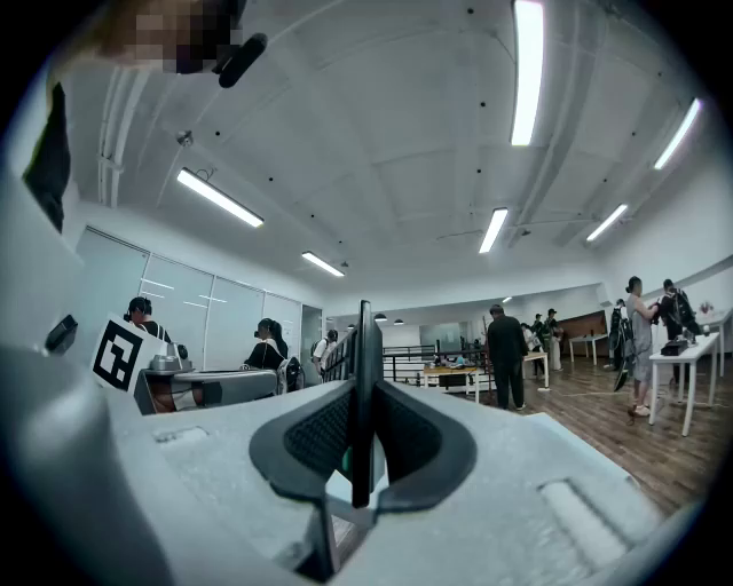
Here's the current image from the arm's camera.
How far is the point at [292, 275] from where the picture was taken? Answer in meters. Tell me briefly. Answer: From the lens, the point at [292, 275] is about 4.006 meters away.
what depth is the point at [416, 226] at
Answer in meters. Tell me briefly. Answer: The point at [416, 226] is at a depth of 3.404 meters.
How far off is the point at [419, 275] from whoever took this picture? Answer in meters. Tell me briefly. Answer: In camera coordinates, the point at [419, 275] has a depth of 4.341 meters.
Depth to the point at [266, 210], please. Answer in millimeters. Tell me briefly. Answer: The depth of the point at [266, 210] is 2673 millimeters.
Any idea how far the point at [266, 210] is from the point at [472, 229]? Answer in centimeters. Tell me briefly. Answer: Measured in 3D, the distance from the point at [266, 210] to the point at [472, 229] is 414.2 centimeters.
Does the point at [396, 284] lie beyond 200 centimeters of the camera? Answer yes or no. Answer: Yes.
